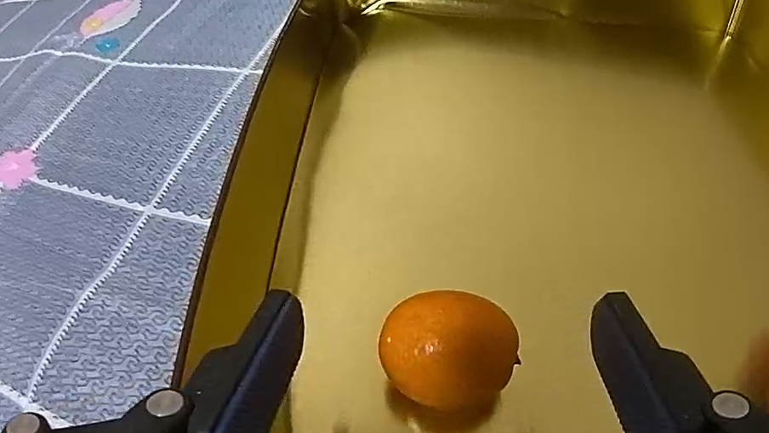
Q1. Jaw opening for the oval orange fruit at pixel 447,346? I need it in metres.
A1. Around 0.039 metres across.

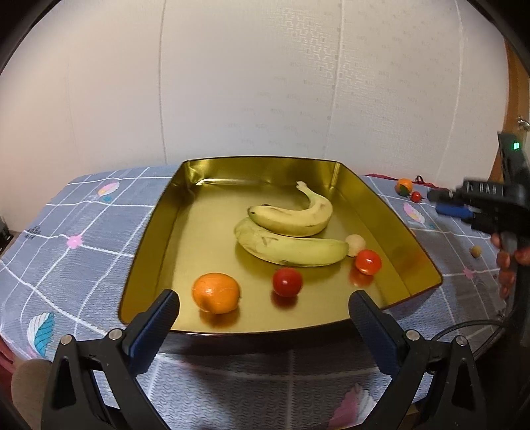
Q2. Jaw opening for the orange at pixel 214,291? I need it in metres.
A2. Around 0.038 metres across.

